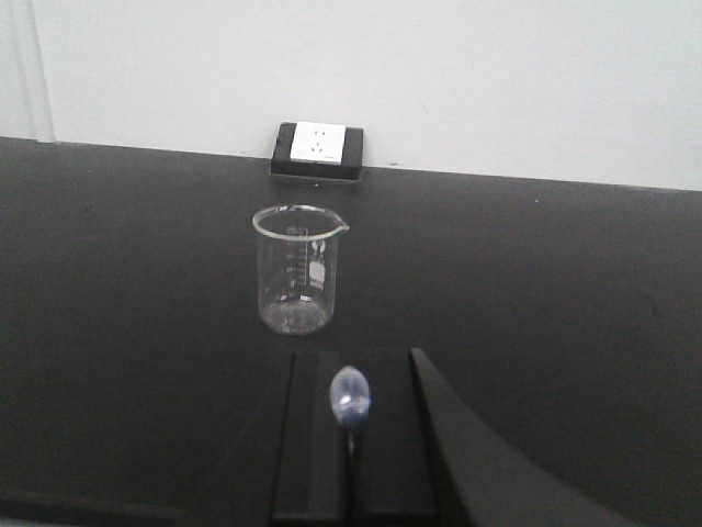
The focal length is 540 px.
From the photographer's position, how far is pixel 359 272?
59.7 cm

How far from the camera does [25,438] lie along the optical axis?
352 mm

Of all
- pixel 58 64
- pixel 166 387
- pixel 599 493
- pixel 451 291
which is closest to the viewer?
pixel 599 493

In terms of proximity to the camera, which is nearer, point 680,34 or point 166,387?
point 166,387

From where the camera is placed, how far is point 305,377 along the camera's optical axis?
10.6cm

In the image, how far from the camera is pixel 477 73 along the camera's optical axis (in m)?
0.91

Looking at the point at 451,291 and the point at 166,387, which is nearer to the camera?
the point at 166,387

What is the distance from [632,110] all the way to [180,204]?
29.35 inches

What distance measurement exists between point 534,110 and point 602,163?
158 mm

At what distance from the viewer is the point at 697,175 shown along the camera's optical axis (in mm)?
954

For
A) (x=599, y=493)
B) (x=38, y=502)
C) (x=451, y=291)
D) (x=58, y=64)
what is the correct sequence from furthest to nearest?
(x=58, y=64) → (x=451, y=291) → (x=599, y=493) → (x=38, y=502)

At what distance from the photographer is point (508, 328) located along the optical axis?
0.51m

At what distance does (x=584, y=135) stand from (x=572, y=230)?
26.9 centimetres

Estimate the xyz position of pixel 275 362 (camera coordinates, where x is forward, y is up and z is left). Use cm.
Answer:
(43.7, -9.4, 6.0)

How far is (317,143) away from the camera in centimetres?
92.3

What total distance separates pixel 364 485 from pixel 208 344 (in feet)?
1.32

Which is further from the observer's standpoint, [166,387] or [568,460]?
[166,387]

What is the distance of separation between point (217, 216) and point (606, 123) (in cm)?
66.6

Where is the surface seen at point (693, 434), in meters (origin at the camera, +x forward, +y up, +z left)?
(0.393, -0.136, -0.247)

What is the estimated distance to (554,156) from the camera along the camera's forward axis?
37.74 inches

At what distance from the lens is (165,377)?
0.41 metres

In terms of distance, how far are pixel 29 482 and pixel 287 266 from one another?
0.22 m

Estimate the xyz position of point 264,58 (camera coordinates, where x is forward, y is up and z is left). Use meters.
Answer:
(0.922, 0.317, 0.144)
